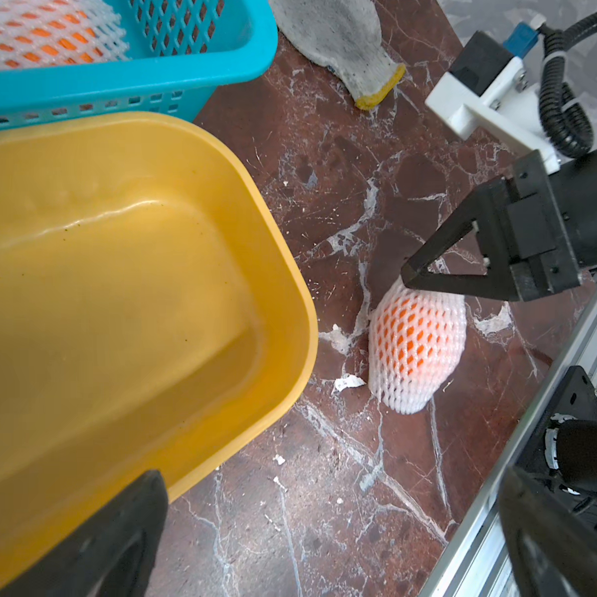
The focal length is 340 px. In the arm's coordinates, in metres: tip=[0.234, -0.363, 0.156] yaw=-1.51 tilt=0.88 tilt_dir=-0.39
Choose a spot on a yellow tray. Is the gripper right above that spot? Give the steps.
Yellow tray: pixel (84, 312)
Going straight down, the gripper lands at: (228, 442)
Offset right in the image: about -0.089 m
Offset up in the image: about 0.072 m
Image right, in the arm's axes = (cos(yaw), sin(yaw)) = (cos(-1.51), sin(-1.51)) = (0.061, -0.998)
Image up, in the arm's axes = (-sin(yaw), cos(yaw)) = (0.998, 0.061)
Move = offset right * image right + offset up * image up = -0.089 * (0.061, -0.998) + 0.072 * (0.998, 0.061) = (0.066, 0.093) m
New position = tip + move = (0.234, -0.363) + (0.066, 0.093) = (0.300, -0.270) m
Length of the move = sqrt(0.066^2 + 0.093^2) = 0.114 m
Lined up (within 0.02 m)? 0.114 >= 0.02, so no
